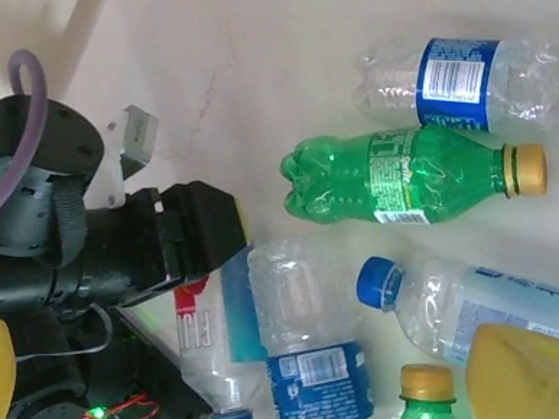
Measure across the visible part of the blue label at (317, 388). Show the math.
True size ~ 6.1 cm
Edges: (273, 397), (367, 380)
Size in pixels = sqrt((367 - 273)**2 + (397 - 380)**2) = 96 px
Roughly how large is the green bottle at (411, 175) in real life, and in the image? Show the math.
True size ~ 15.3 cm
Edges: (292, 188), (545, 162)
Size in pixels = sqrt((545 - 292)**2 + (188 - 162)**2) = 254 px
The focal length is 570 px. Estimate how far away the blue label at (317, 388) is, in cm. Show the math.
Depth = focal length * true size / size in pixels = 570 * 6.1 / 96 = 36.2 cm
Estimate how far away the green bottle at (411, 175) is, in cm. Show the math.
Depth = focal length * true size / size in pixels = 570 * 15.3 / 254 = 34.3 cm
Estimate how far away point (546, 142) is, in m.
0.347
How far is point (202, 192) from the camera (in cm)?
36.9
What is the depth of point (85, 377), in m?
0.447
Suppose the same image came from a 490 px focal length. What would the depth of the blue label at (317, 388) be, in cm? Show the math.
Depth = focal length * true size / size in pixels = 490 * 6.1 / 96 = 31.1 cm
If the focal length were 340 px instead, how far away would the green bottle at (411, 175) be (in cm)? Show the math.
Depth = focal length * true size / size in pixels = 340 * 15.3 / 254 = 20.5 cm
